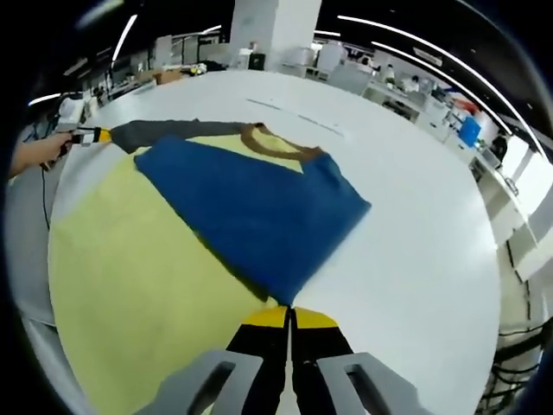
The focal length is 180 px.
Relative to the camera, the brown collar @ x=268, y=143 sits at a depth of 25.4 cm.
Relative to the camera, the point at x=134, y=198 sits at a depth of 16.7 cm.
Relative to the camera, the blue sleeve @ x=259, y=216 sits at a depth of 16.8 cm.
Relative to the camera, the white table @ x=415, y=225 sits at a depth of 19.7 cm.
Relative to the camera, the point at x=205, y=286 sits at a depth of 12.7 cm.
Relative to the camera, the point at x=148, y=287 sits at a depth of 11.5 cm.
